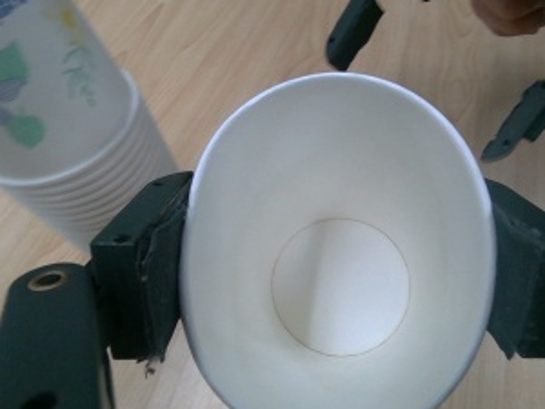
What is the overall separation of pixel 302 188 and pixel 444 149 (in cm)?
3.8

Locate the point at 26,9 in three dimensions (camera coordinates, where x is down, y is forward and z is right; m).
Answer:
(-0.058, 0.122, -0.073)

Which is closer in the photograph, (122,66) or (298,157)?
(298,157)

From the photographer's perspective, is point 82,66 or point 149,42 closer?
point 82,66

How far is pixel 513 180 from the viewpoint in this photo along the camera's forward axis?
0.249 meters

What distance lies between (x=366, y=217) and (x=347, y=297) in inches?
0.89

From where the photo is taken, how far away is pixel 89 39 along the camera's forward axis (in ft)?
0.486

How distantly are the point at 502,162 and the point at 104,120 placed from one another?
0.242 meters

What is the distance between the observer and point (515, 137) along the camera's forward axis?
0.161m

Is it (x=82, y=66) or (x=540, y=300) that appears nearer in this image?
(x=540, y=300)

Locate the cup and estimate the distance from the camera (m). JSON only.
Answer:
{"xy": [336, 251], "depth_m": 0.113}

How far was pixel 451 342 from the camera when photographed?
7.8 centimetres

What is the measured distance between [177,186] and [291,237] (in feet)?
0.137

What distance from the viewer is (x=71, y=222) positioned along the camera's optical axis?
7.30 inches

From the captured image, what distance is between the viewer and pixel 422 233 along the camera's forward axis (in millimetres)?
97

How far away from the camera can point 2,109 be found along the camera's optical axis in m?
0.133

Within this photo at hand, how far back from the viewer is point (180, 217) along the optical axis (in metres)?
0.083

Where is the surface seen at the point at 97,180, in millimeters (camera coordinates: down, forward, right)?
(-10, 168, -72)
